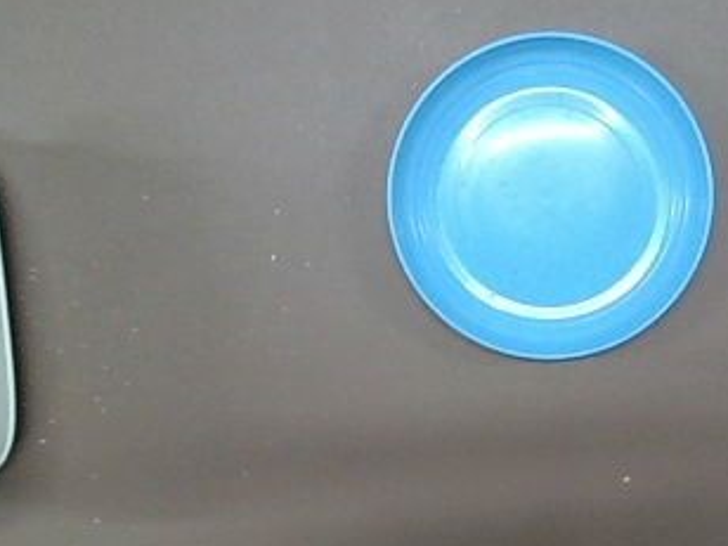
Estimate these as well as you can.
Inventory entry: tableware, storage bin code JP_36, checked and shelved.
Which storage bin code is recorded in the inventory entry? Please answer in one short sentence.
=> The recorded storage bin code is JP_36.
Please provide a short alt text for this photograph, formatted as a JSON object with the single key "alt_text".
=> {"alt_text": "A round blue plate on a dull grey-brown surface scattered with small specks, with the edge of another object at the left."}
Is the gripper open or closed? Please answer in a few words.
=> Cannot be determined; no gripper fingers are clearly visible.
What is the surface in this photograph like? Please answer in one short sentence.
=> It is a plain, grey-brown surface with small pale specks scattered across it.
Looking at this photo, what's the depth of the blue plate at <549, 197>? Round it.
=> 0.56m
